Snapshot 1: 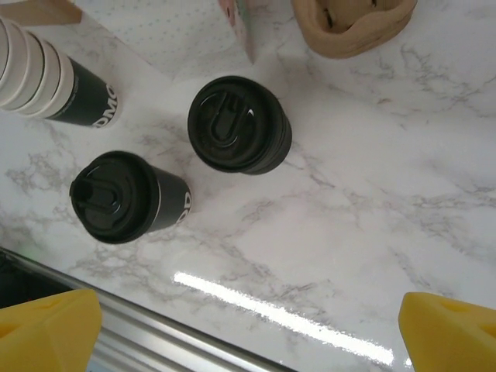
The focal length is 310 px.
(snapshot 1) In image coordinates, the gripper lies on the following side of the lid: right.
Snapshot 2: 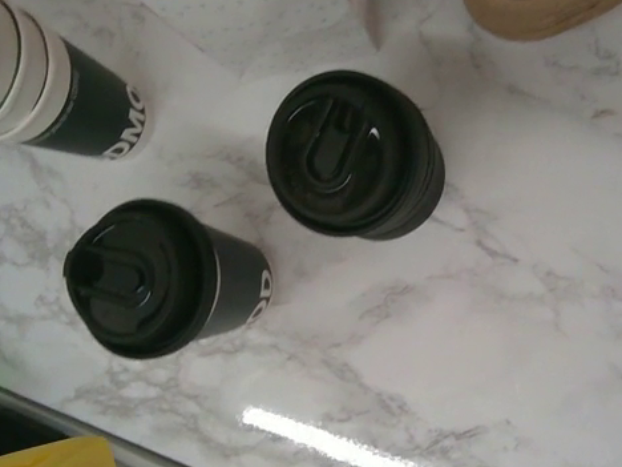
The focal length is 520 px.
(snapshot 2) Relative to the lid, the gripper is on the right.
